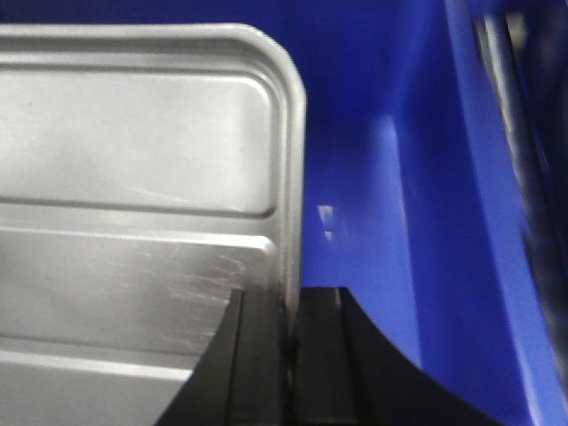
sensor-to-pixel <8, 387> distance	13.5 centimeters
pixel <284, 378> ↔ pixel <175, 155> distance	7.2 centimeters
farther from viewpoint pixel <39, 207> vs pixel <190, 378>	pixel <39, 207>
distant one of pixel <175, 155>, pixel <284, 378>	pixel <175, 155>
